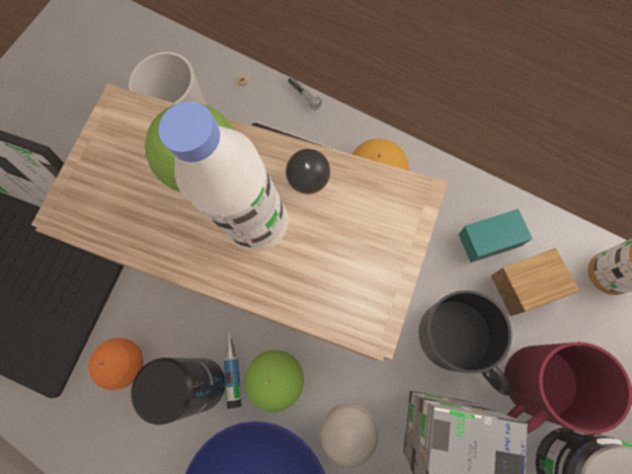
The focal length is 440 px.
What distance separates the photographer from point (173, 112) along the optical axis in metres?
0.24

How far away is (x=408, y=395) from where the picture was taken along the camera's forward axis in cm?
53.6

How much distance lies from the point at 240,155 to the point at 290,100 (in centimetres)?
42.9

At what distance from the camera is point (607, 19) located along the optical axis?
1671 millimetres

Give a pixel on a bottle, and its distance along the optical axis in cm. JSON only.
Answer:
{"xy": [223, 177], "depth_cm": 26.0}

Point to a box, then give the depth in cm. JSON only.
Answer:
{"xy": [461, 437], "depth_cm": 34.8}

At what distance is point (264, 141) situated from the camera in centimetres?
41.8

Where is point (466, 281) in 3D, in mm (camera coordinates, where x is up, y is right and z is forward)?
(-58, 195, 565)

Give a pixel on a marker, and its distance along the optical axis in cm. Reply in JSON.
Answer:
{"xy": [232, 376], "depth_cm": 54.5}

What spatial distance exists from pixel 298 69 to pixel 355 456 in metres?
1.57

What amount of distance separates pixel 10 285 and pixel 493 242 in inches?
25.81

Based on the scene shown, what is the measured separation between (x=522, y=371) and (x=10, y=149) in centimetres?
59.3

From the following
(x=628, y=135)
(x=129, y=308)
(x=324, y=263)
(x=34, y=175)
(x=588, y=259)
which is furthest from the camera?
(x=628, y=135)

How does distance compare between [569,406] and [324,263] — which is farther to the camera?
[569,406]

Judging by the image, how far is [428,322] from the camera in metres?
0.48

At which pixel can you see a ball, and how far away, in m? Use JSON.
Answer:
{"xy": [349, 434], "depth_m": 0.469}

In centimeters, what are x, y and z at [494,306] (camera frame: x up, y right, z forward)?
(-7.7, 19.8, 48.5)

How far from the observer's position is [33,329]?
59.4 centimetres

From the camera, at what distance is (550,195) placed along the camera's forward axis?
4.954ft

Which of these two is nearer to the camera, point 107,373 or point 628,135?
point 107,373

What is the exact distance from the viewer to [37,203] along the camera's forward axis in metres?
0.63
